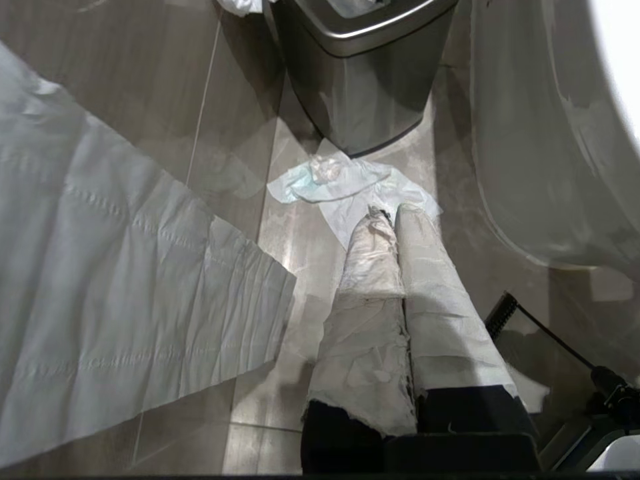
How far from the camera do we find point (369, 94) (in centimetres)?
55.2

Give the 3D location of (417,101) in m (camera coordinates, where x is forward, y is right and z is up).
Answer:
(0.642, 0.145, 0.207)

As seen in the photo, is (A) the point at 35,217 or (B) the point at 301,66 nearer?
(A) the point at 35,217

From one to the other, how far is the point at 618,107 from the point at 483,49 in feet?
1.626

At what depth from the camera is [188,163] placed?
17.53 inches

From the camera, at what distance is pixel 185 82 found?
1.367 ft

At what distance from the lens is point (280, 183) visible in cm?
72.8

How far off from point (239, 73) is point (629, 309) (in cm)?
67.2

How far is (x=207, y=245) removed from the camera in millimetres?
246

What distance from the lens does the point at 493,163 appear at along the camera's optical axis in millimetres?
654

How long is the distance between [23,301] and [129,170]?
0.193 ft

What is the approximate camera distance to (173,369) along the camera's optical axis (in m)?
0.221

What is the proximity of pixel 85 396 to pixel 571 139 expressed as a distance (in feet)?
1.232

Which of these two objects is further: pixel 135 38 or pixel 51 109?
pixel 135 38

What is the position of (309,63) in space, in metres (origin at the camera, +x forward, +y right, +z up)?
(0.519, -0.012, 0.210)

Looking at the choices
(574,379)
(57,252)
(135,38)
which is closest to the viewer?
(57,252)

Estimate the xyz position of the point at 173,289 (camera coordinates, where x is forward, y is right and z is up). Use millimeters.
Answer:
(213, -70, -24)

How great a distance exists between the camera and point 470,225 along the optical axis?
69.2 cm

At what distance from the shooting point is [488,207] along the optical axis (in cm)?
69.2

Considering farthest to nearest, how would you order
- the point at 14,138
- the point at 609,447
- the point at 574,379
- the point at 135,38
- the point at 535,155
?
the point at 574,379, the point at 535,155, the point at 609,447, the point at 135,38, the point at 14,138

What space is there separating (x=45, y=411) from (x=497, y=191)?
0.648m

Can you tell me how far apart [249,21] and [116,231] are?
48.9 centimetres

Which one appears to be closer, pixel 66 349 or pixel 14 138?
pixel 14 138
